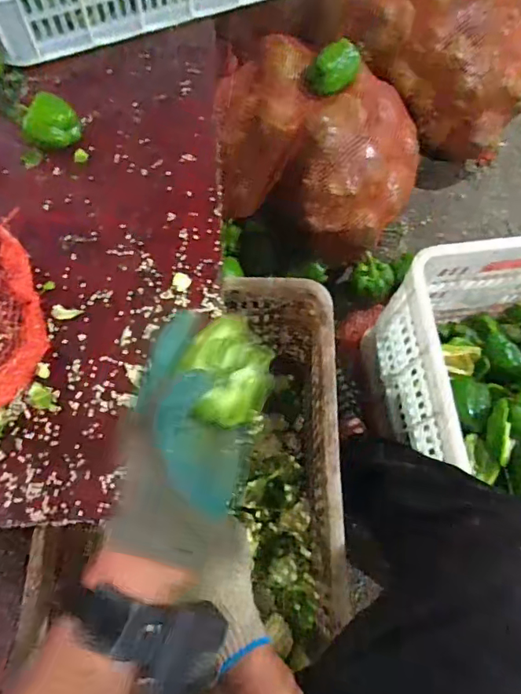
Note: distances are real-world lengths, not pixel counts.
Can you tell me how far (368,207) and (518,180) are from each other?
42.1 centimetres

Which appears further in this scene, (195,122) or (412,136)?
(412,136)

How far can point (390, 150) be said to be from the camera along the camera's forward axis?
0.848m

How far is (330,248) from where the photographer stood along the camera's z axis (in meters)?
1.009

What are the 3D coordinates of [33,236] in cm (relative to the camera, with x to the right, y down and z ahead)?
(-27.8, -13.5, 60.7)

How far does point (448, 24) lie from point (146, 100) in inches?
21.98

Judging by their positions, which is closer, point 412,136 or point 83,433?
point 83,433

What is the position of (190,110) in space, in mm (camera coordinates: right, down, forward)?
(-99, -335, 707)

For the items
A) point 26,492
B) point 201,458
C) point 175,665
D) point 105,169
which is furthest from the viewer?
point 105,169

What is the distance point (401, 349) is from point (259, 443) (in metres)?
0.262

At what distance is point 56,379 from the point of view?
54.1 cm

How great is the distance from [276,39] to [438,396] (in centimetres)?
71.7

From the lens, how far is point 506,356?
0.758 meters

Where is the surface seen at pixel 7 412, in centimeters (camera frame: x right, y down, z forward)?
(-26.9, 7.0, 52.2)

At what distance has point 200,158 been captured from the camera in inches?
26.46

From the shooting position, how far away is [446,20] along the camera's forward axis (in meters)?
0.874

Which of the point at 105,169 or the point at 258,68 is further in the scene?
the point at 258,68

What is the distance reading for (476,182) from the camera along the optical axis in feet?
3.416

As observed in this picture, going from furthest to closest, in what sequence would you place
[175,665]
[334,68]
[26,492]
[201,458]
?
[334,68], [26,492], [201,458], [175,665]

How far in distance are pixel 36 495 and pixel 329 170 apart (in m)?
0.634

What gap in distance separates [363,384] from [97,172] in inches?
20.63

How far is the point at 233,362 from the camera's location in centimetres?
41.3

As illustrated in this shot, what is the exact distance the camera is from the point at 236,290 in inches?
26.10
